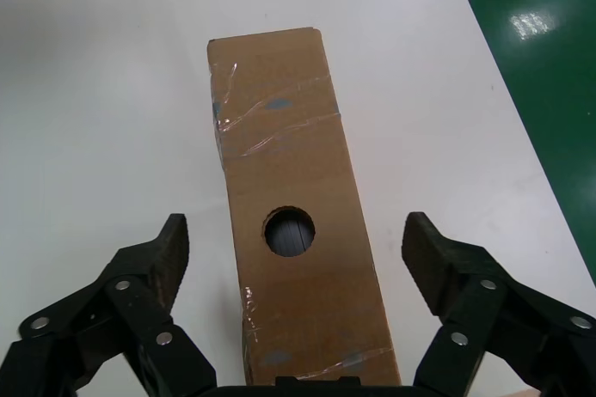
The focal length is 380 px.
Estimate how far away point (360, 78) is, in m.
0.443
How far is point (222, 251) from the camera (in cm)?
38.4
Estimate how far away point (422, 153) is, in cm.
41.8
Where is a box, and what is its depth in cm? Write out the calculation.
Pixel: (316, 337)
Edges: (232, 221), (360, 205)
Apparent size = √((360 - 232)² + (221 - 205)²) = 129 px
Real size ≈ 4.9 cm
Depth = focal length × real size / apparent size = 380 × 4.9 / 129 = 14.4 cm
